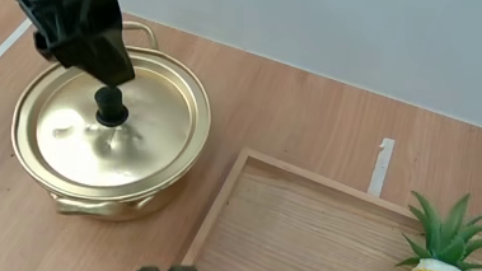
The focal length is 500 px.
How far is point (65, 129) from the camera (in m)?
0.421
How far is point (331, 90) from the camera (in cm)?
55.4
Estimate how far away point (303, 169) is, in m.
0.463
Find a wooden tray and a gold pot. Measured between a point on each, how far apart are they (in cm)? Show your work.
Wooden tray: pixel (296, 251), depth: about 43.2 cm
Gold pot: pixel (121, 172), depth: about 39.8 cm
Difference in the image plane: about 16.2 cm
Depth difference = 43.2 - 39.8 = 3.4 cm
Straight-line distance = sqrt(difference in the image plane^2 + depth difference^2) = sqrt(16.2^2 + 3.4^2) = 16.6 cm
